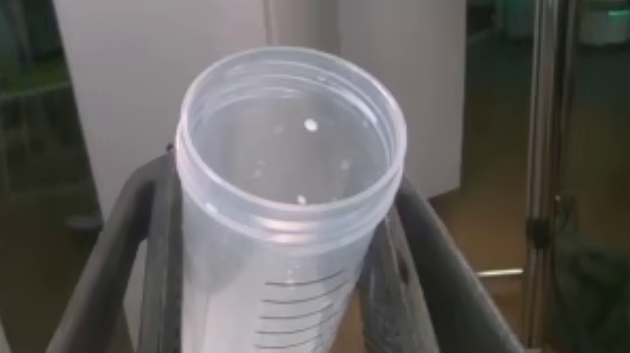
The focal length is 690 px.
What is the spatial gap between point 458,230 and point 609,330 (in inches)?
25.79

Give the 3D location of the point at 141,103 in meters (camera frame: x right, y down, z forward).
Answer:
(-0.334, -0.141, 1.300)

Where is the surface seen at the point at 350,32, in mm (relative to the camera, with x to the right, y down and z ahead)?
(80, -359, 1791)

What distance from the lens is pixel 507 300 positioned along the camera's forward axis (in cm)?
164.9

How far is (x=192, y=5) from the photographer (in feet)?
4.197

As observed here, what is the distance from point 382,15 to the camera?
71.37 inches

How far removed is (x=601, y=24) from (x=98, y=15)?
2.728 meters

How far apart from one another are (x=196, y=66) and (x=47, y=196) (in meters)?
1.478

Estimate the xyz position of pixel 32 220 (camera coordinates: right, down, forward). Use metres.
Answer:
(-1.021, 0.156, 2.382)

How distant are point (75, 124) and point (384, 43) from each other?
5.264 feet

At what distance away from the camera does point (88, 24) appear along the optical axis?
120.2cm

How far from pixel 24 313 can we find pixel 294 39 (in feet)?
3.623

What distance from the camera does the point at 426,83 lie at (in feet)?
6.407

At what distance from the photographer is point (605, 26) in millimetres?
3349

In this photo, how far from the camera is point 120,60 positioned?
4.107ft

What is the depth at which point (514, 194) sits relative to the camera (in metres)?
2.194

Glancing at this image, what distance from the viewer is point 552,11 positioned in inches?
33.04

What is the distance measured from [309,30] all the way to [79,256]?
1090mm
